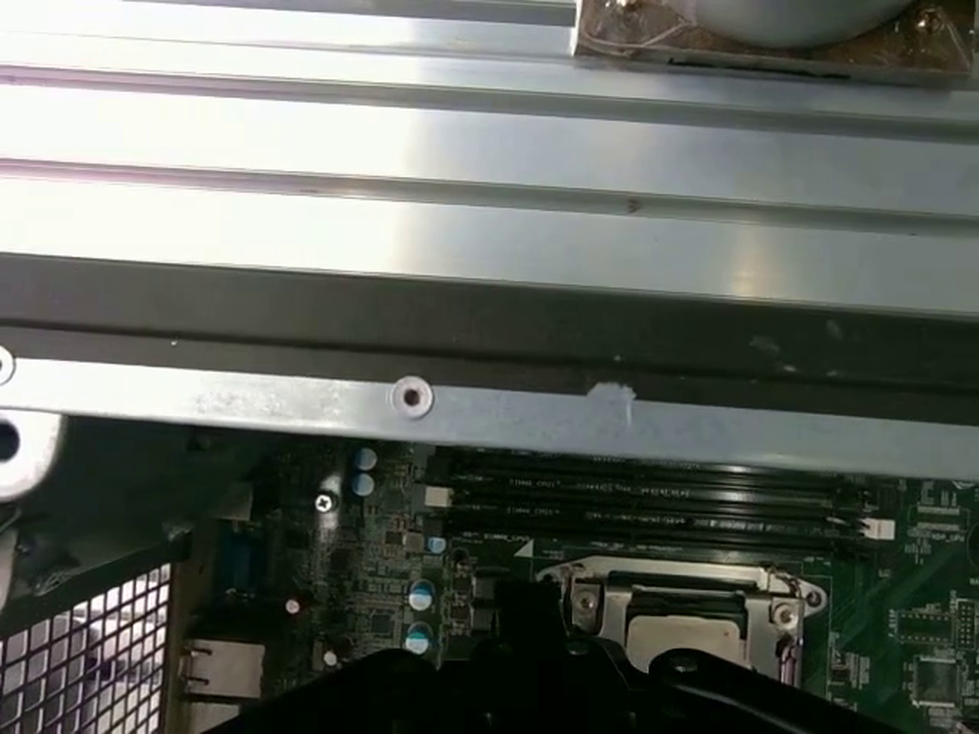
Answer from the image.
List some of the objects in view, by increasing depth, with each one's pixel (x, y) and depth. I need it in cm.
- black metal mesh: [97, 665], 14.7 cm
- green computer motherboard: [390, 545], 21.6 cm

